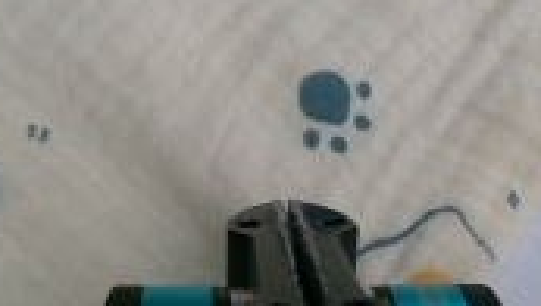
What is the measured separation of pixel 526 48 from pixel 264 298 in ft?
0.311

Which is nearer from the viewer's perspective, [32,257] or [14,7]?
[32,257]

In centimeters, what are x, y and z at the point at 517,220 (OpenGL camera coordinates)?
(4.6, -1.3, -13.1)

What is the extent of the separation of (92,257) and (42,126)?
30 millimetres

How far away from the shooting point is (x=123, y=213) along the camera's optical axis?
0.127 metres

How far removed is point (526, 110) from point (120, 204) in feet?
0.272

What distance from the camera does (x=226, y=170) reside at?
13.2 cm

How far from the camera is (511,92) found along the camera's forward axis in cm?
14.4

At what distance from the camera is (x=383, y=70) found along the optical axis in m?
0.144

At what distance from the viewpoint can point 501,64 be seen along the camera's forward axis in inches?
5.78

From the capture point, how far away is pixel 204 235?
12.7 cm

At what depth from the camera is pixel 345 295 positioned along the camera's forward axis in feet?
0.269

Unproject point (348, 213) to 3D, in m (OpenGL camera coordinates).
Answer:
(0.015, -0.012, -0.131)

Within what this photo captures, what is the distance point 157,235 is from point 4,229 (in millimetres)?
28

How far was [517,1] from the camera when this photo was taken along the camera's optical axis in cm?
15.5

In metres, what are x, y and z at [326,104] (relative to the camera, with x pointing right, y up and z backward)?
(0.011, 0.009, -0.140)

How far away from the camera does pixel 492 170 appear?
13.6 centimetres

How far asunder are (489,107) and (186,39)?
0.063 meters
